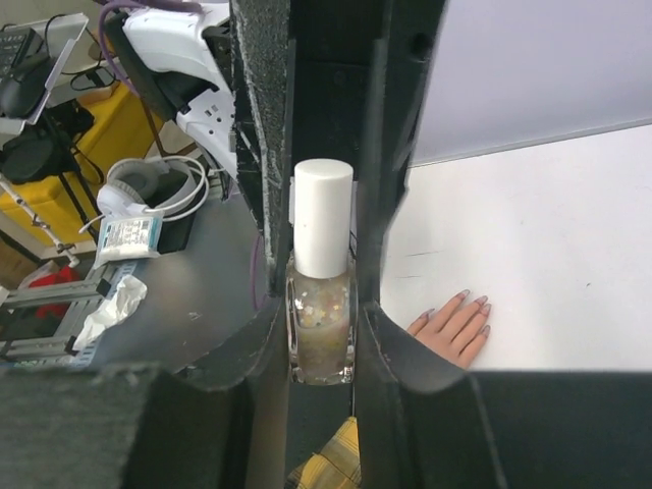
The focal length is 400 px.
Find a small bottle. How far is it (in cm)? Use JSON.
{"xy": [322, 300], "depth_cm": 11.1}
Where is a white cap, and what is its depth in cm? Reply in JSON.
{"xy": [322, 180], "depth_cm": 10.0}
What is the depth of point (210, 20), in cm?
31.4
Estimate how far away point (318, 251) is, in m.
0.11
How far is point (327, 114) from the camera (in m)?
0.15
